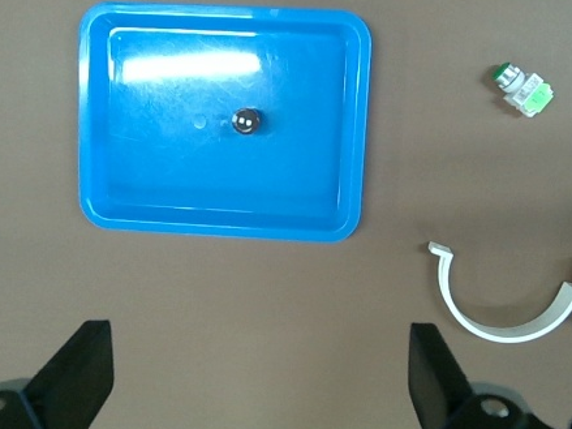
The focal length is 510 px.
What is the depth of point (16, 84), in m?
0.612
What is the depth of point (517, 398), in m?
0.631
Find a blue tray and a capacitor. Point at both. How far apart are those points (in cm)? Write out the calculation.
Blue tray: at (353, 131), depth ≈ 57.9 cm
Capacitor: at (246, 119), depth ≈ 56.3 cm
Offset across the image ≈ 12.1 cm
Depth offset = 57.9 - 56.3 = 1.6 cm
Total distance = √(offset across the image² + depth offset²) = √(12.1² + 1.6²) = 12.2 cm
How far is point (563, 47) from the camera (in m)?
0.576
